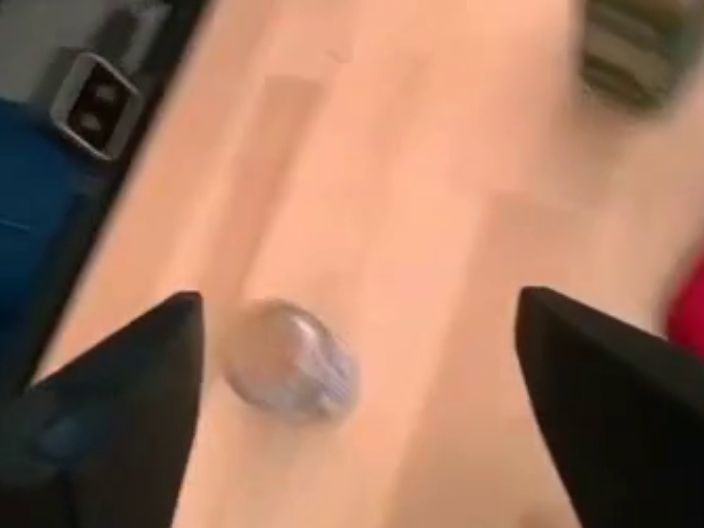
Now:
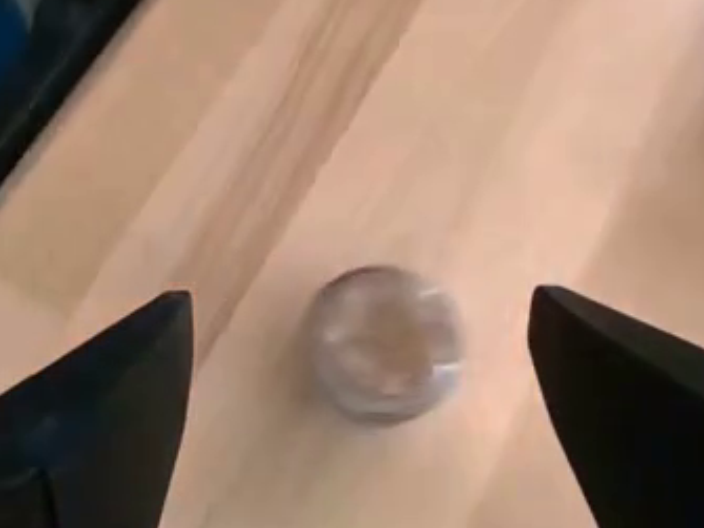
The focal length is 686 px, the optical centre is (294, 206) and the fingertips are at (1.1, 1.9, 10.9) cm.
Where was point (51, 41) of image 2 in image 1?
[78, 201]
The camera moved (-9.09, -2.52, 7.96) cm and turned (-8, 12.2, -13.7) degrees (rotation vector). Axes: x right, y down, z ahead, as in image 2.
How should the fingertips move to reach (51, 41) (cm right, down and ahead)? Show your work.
Match in image 1: (78, 201)
Lens distortion: small
Corrected for the turn = (78, 201) rotated by (8, -12.2, 13.7) degrees = (-80, 24)
Shift in x = -80 - 51 = -131 px
Pixels from centre = -80 - 294 = -374 px
Depth = (focal length × move right - pixels from centre × move ahead) / shift = (686 × (-9.09) - (-374) × 7.96) / (-131) = (-6235.74 - (-2977.04)) / (-131) = -3258.7 / (-131) = 24.9 cm
Right of the camera = (x - centre x) × depth / focal length = (51 - 294) × 24.9 / 686 = -8.8 cm
Down from the camera = (y - centre y) × depth / focal length = (41 - 206) × 24.9 / 686 = -6.0 cm
Offset = (right, down, depth) - fingertips = (-8.8, -6.0, 24.9) - (1.1, 1.9, 10.9) = (-9.9, -7.9, 14.0) cm
Between the fingers? no
